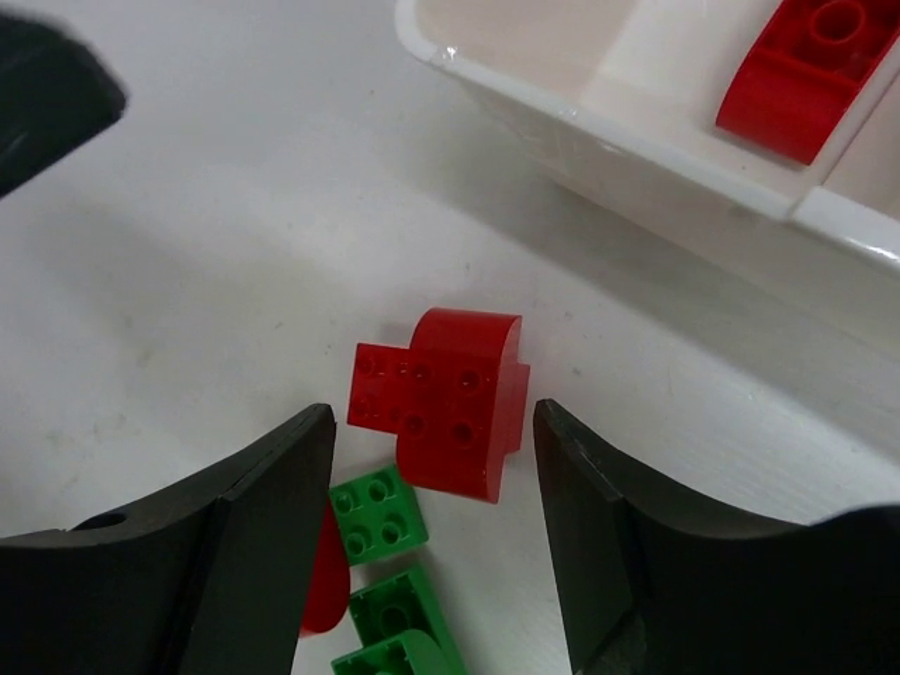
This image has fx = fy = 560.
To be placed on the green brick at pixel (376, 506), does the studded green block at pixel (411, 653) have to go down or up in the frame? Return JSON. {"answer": "up"}
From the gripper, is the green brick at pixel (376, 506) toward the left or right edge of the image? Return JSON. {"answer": "left"}
